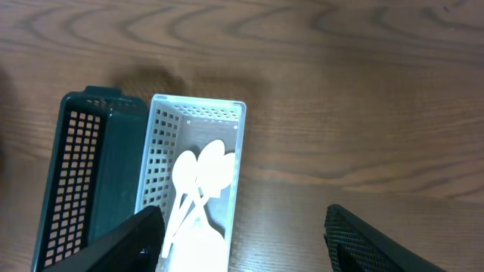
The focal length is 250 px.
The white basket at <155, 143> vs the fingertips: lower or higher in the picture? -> higher
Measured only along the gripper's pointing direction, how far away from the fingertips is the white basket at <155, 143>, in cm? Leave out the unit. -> 22.4
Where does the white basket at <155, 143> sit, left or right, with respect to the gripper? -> left
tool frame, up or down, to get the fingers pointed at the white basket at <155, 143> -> down
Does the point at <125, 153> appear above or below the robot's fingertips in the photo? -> above
